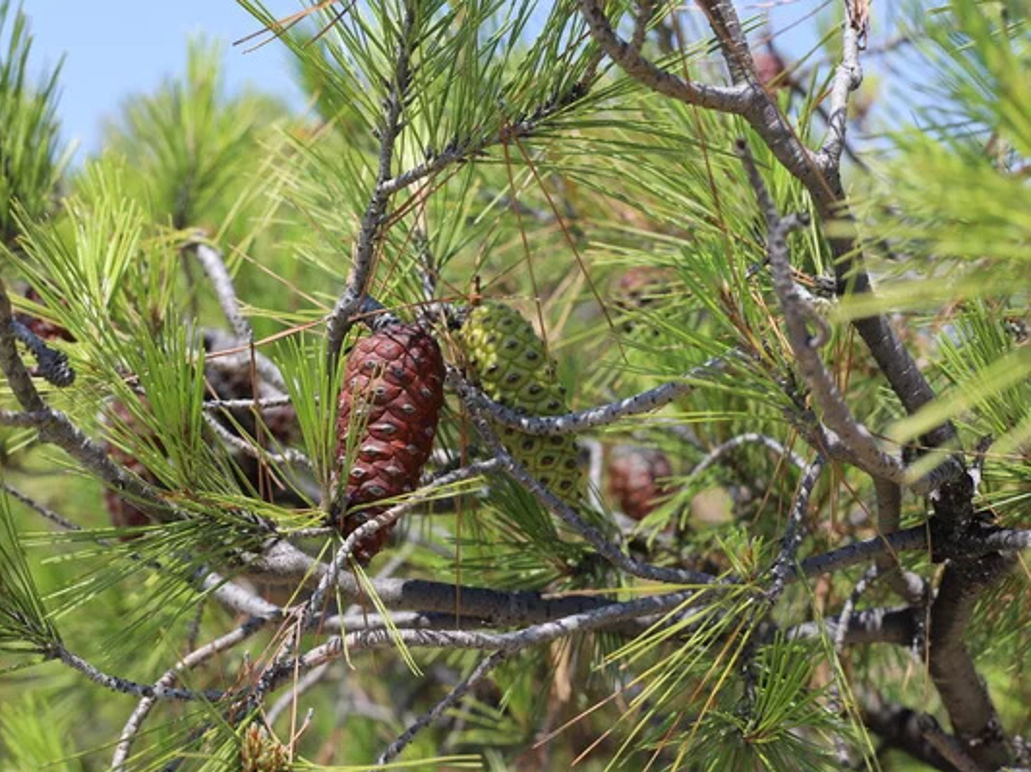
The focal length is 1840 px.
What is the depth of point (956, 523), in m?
0.702
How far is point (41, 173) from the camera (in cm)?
91.9
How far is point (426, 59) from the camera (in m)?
0.658
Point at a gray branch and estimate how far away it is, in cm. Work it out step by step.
Position in the image: (587, 415)
Edges: (472, 409), (728, 364)
Size in the image = sqrt((728 - 472)^2 + (409 - 364)^2) = 260 px
Actual size: about 9.5 cm
Depth = focal length * actual size / size in the image = 1840 * 9.5 / 260 = 67.2 cm
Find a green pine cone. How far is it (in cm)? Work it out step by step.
Position in the image: (525, 391)
Edges: (482, 304), (575, 505)
Size in the image = sqrt((575 - 482)^2 + (505 - 304)^2) = 221 px
Actual size: about 8.6 cm
Depth = focal length * actual size / size in the image = 1840 * 8.6 / 221 = 71.6 cm
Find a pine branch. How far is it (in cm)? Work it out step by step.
Position in the image: (472, 635)
Edges: (264, 674), (720, 589)
Size in the image = sqrt((720 - 264)^2 + (674 - 589)^2) = 464 px
Actual size: about 16.7 cm
Depth = focal length * actual size / size in the image = 1840 * 16.7 / 464 = 66.2 cm
